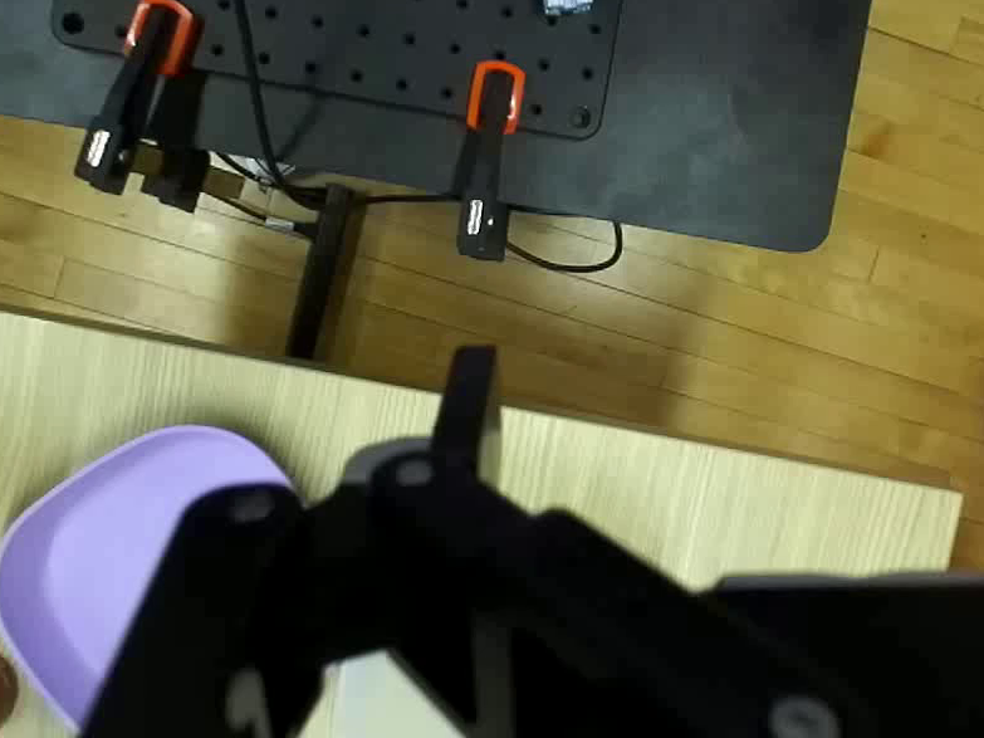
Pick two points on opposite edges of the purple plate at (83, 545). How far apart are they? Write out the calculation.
Real size ≈ 17.3 cm
Edges: (18, 658), (218, 429)
Size in the image = √((218 - 18)² + (658 - 429)²) = 304 px
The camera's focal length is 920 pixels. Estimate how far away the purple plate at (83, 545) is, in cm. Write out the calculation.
Distance = focal length × real size / size in the image = 920 × 17.3 / 304 = 52.4 cm
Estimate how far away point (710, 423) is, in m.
1.349
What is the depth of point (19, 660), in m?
0.537
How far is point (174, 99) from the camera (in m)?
0.509
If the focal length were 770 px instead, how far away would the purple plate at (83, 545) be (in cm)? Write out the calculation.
Distance = focal length × real size / size in the image = 770 × 17.3 / 304 = 43.8 cm
